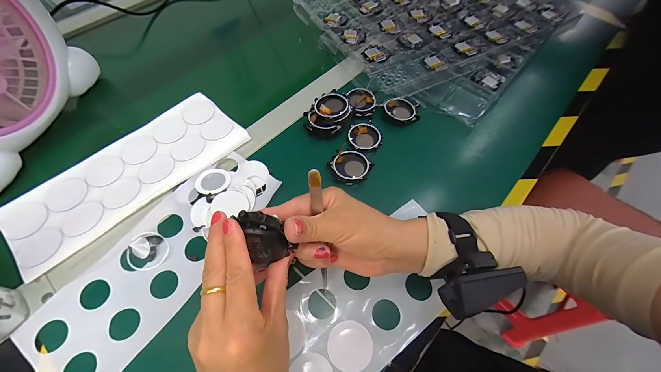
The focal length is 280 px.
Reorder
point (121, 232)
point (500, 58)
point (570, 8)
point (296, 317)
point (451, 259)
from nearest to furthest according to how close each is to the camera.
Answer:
point (451, 259) → point (296, 317) → point (121, 232) → point (500, 58) → point (570, 8)

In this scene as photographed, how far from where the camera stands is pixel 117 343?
0.266m

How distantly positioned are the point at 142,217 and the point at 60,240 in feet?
0.275

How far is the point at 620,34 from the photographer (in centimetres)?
50.5

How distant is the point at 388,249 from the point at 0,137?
1.548ft

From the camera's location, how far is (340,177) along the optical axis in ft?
1.144

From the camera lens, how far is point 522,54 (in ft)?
1.570

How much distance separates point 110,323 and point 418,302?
30.6cm

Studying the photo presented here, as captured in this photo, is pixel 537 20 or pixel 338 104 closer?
pixel 338 104

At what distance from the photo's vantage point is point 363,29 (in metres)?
0.487

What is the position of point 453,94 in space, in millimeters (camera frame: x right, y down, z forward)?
(195, -145, 444)

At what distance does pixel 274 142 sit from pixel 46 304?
29.3 centimetres

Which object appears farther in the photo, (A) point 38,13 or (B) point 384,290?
(A) point 38,13

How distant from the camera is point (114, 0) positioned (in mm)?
558

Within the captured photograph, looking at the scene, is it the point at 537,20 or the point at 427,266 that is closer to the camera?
the point at 427,266

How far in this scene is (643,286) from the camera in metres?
0.209

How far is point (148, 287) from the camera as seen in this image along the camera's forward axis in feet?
0.957

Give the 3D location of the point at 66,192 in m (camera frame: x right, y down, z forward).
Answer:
(-0.320, 0.007, 0.340)

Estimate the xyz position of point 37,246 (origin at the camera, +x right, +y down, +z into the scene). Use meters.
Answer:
(-0.321, 0.066, 0.307)

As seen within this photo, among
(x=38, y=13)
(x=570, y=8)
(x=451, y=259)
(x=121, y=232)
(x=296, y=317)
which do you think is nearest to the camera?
(x=451, y=259)

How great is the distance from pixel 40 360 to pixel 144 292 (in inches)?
3.82

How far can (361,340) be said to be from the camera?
0.272 meters

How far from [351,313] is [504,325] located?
2.837ft
